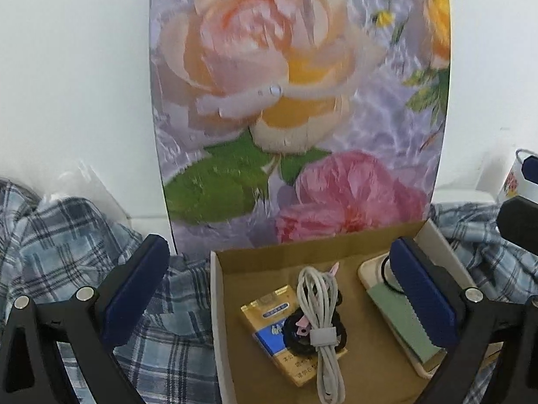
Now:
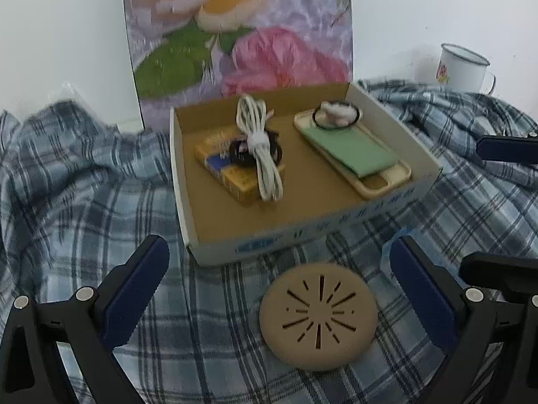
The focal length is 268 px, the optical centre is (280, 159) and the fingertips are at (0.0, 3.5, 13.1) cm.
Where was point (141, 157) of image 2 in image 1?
[172, 309]
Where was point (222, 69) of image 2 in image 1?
[281, 199]
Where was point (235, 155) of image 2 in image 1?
[291, 337]
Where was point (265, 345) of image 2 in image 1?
out of view
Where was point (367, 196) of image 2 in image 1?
[426, 378]
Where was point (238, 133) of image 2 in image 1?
[295, 303]
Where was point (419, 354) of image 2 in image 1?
out of view
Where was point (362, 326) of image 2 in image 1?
out of view
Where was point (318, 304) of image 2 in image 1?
out of view
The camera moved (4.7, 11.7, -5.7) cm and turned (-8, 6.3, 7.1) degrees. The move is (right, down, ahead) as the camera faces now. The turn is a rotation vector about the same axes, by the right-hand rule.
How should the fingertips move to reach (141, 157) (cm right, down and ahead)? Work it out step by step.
Same point in image 1: (172, 309)
Lens distortion: too large to triangulate
Estimated depth ≈ 25.6 cm
Right of the camera ≈ -14.7 cm
Down from the camera ≈ -0.2 cm
Offset = (right, down, depth) − fingertips = (-14.7, -0.2, 25.6) − (0.0, 3.5, 13.1) = (-14.7, -3.7, 12.5) cm
Would closing now pinch that exact spot? no
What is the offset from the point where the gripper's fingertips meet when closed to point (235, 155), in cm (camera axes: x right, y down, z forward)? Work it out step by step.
Same point in image 1: (291, 337)
Lens distortion: too large to triangulate
Estimated depth ≈ 25.1 cm
Right of the camera = (x − centre x) × depth ÷ focal length = (235 − 280) × 25.1 ÷ 268 = -4.2 cm
Down from the camera = (y − centre y) × depth ÷ focal length = (155 − 159) × 25.1 ÷ 268 = -0.4 cm
Offset = (right, down, depth) − fingertips = (-4.2, -0.4, 25.1) − (0.0, 3.5, 13.1) = (-4.2, -3.9, 12.0) cm
Would closing now pinch that exact spot? no
